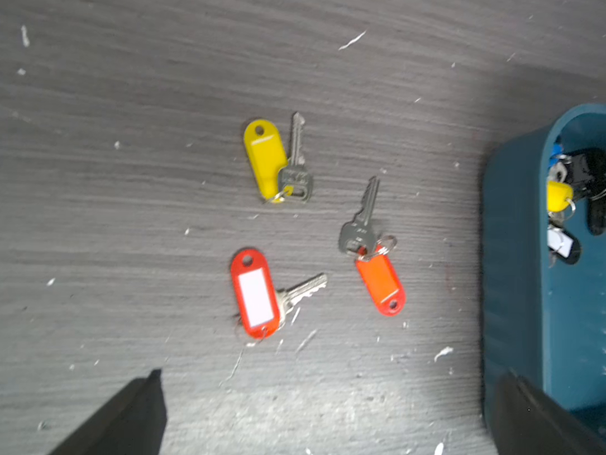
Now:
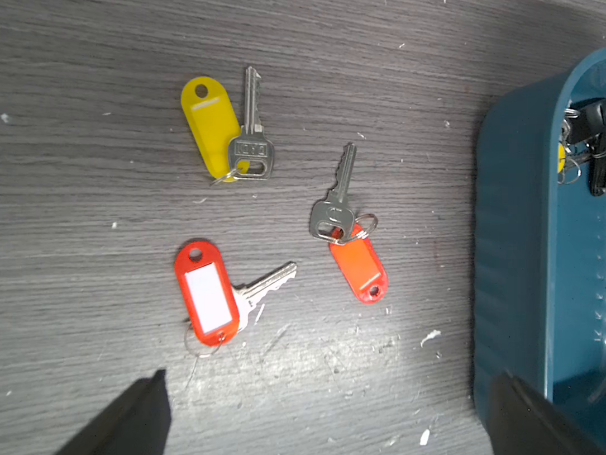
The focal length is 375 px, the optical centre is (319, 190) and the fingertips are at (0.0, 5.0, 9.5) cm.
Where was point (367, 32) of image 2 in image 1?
[389, 89]
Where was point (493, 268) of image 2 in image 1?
[498, 289]
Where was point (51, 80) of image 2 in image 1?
[151, 118]
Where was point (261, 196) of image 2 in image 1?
[300, 216]
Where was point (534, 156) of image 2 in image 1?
[527, 190]
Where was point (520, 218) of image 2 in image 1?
[519, 243]
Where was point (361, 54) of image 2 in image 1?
[384, 106]
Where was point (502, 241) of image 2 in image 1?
[505, 265]
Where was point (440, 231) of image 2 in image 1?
[451, 257]
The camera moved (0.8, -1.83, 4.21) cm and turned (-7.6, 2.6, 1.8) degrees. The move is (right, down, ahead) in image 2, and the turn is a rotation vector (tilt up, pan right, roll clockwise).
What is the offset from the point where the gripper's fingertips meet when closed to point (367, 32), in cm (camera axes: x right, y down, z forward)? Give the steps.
In image 1: (389, 89)
Lens distortion: small
With the camera's turn undone = (389, 89) rotated by (7.6, -2.6, -1.8) degrees = (370, 32)
Shift in x = 370 − 367 = 3 px, too small to triangulate
Depth ≈ 21.4 cm
Right of the camera ≈ 2.7 cm
Down from the camera ≈ -8.4 cm
From the fingertips = (right, down, depth) − fingertips = (2.7, -8.4, 21.4) − (0.0, 5.0, 9.5) = (2.7, -13.4, 11.9) cm
Between the fingers? no
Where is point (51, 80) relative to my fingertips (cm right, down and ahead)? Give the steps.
In image 1: (151, 118)
Lens distortion: small
With the camera's turn undone = (151, 118) rotated by (7.6, -2.6, -1.8) degrees = (121, 68)
Shift in x = 121 − 51 = 70 px
Pixels from centre = 121 − 319 = -198 px
Depth = (focal length × move right − pixels from centre × move ahead) ÷ shift = (375 × 0.8 − (-198) × 4.21) ÷ 70 = (300 − (-833.58)) ÷ 70 = 1133.58 ÷ 70 = 16.2 cm
Right of the camera ≈ -11.7 cm
Down from the camera ≈ -4.4 cm
From the fingertips = (right, down, depth) − fingertips = (-11.7, -4.4, 16.2) − (0.0, 5.0, 9.5) = (-11.7, -9.4, 6.7) cm
Between the fingers? no
